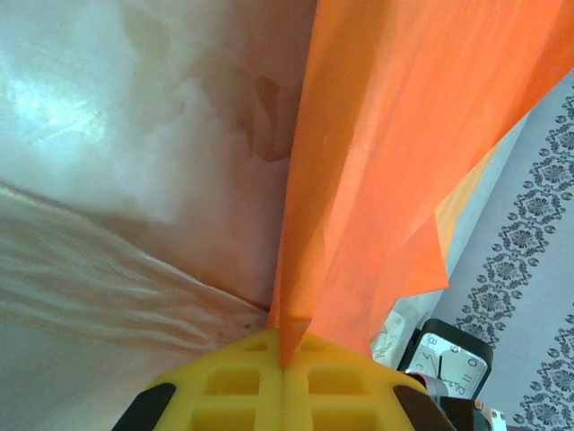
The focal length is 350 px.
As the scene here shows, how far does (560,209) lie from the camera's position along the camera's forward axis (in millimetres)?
569

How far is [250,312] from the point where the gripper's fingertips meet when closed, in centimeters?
3.9

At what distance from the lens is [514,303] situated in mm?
581

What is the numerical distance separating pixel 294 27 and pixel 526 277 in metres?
0.648

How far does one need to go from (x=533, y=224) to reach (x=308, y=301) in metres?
0.653

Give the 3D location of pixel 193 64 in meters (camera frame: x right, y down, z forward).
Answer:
(-0.018, -0.032, 0.074)

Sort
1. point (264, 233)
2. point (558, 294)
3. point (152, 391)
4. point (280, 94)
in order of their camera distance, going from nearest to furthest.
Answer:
1. point (152, 391)
2. point (280, 94)
3. point (264, 233)
4. point (558, 294)

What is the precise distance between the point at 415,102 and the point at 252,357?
0.125m

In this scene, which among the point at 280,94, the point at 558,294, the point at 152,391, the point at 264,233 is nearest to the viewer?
the point at 152,391

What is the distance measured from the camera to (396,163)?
163 millimetres

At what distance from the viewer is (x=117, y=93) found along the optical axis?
64 millimetres

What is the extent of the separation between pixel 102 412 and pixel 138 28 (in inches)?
3.67

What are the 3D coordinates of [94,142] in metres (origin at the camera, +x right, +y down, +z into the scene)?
(-0.034, -0.014, 0.065)

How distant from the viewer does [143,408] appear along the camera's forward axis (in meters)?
0.057

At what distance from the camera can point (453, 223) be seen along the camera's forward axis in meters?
0.405

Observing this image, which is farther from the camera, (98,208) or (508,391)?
(508,391)

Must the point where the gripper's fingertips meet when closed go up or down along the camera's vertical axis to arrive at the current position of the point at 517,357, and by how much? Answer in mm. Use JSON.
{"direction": "down", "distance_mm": 192}

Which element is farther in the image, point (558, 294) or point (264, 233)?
point (558, 294)

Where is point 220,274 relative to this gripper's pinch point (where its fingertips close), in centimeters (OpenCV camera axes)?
(-2.0, -1.7, 1.5)

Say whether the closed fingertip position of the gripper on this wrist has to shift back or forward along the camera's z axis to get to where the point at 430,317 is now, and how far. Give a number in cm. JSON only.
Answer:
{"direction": "forward", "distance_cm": 51.3}

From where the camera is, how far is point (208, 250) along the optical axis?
0.100 metres

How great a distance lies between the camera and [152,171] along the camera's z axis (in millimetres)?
76

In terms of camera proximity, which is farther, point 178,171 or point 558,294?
point 558,294

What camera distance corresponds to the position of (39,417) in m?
0.078

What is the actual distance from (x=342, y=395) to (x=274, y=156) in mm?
68

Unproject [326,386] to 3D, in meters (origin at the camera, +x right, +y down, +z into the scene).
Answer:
(0.009, 0.035, 0.073)

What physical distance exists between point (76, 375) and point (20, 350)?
0.017 meters
